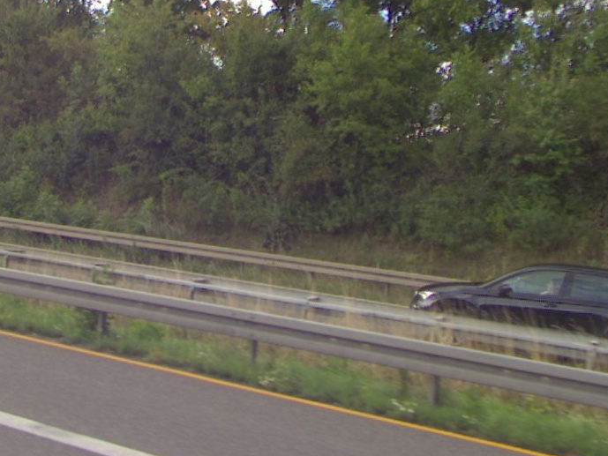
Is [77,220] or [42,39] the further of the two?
[42,39]

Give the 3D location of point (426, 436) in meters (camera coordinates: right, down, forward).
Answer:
(1.04, 1.79, 8.24)

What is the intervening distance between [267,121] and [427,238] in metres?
6.33

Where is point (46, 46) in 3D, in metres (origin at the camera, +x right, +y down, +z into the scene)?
(-10.32, -7.12, 33.97)

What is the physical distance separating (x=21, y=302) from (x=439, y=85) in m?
19.9

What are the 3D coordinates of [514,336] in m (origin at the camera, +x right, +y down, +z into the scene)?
(2.81, 1.46, 13.14)

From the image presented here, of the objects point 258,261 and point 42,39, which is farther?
point 42,39

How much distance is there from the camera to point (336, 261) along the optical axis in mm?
25603

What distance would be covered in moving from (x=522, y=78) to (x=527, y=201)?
11.4 ft

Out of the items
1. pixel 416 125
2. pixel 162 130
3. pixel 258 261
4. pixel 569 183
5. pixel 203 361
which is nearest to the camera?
pixel 203 361

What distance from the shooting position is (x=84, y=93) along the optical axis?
102 feet

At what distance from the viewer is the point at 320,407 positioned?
8625mm

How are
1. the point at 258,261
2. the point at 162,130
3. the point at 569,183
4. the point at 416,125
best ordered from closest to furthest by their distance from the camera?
the point at 258,261 < the point at 569,183 < the point at 162,130 < the point at 416,125

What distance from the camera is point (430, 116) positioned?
28354 mm

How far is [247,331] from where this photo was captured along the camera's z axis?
964 cm

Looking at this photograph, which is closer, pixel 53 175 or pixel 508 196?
pixel 508 196

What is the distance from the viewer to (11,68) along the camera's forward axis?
32.8 m

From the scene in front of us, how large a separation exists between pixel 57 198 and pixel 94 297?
17.8m

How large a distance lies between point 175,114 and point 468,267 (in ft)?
37.3

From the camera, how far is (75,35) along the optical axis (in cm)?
3206

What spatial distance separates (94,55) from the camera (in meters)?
32.7

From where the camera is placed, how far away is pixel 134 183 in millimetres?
28486

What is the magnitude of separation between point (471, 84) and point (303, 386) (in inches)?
760
